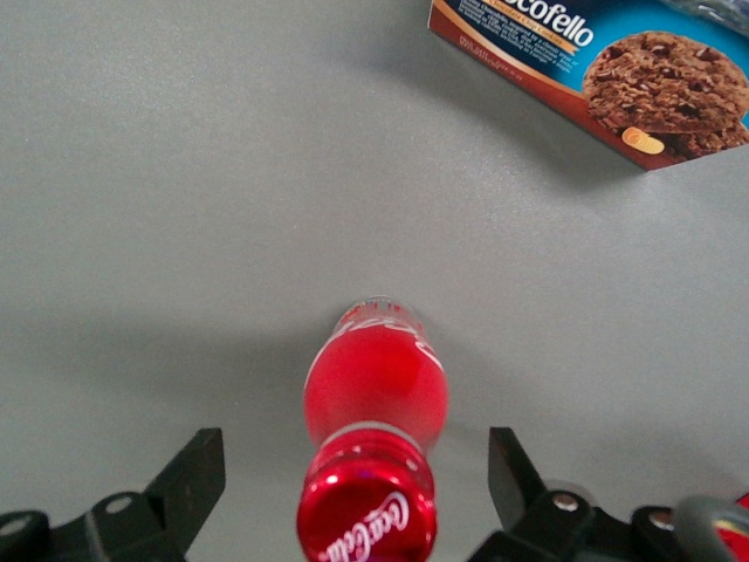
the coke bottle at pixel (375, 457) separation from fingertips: 6.7 cm
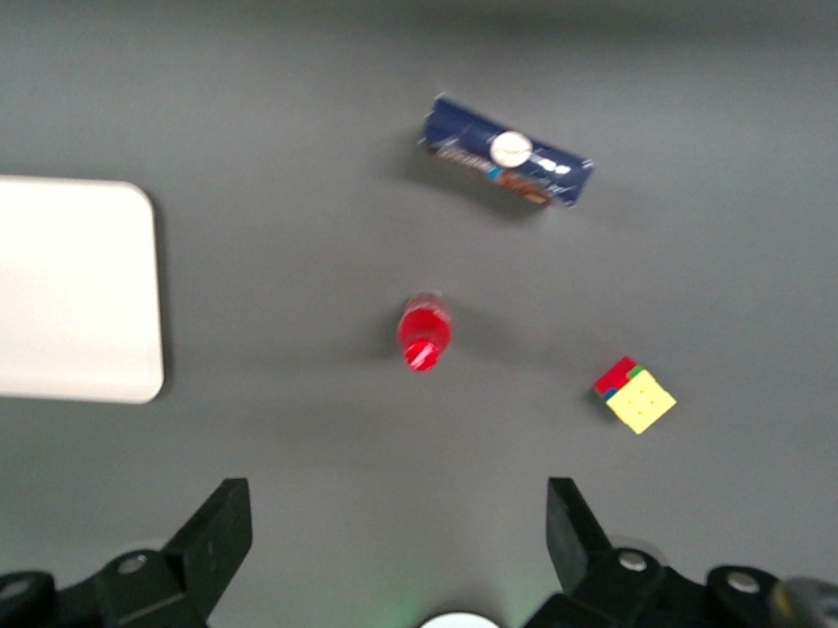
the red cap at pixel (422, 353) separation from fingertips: 27.4 cm
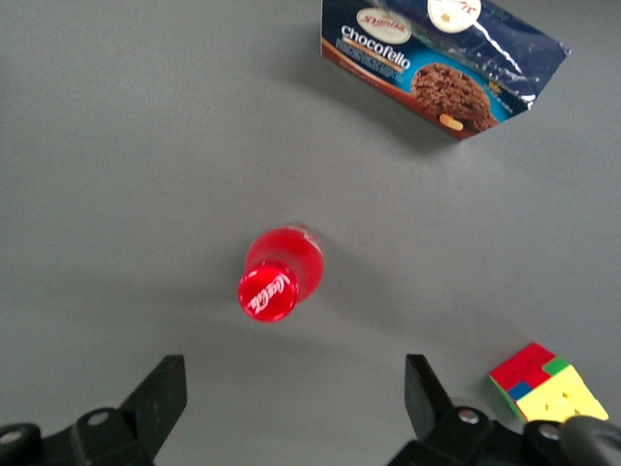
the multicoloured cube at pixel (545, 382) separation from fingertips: 26.7 cm
